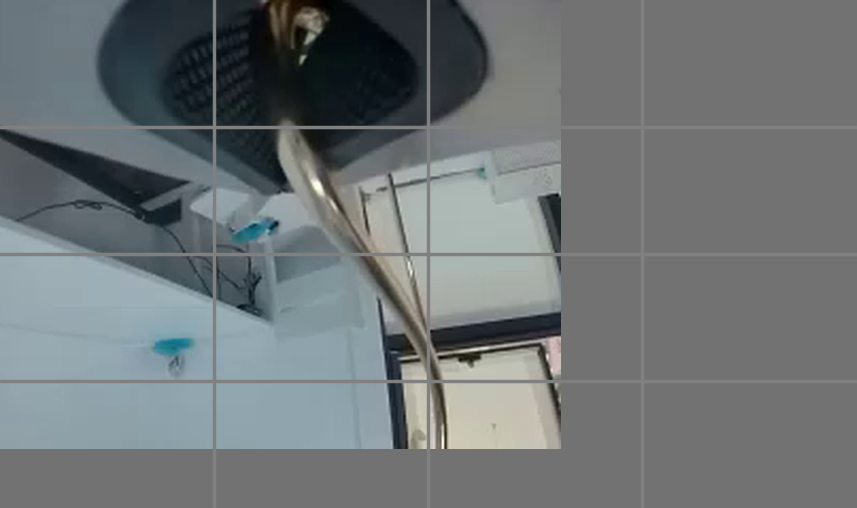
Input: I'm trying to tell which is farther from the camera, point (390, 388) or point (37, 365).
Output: point (390, 388)
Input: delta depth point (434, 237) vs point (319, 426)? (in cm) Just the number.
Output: 44.8
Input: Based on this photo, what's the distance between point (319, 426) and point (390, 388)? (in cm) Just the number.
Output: 34.6
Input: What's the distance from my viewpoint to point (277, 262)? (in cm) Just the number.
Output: 132.7
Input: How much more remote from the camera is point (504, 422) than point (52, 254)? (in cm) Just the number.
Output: 65.8
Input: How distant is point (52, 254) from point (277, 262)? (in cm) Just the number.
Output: 93.0
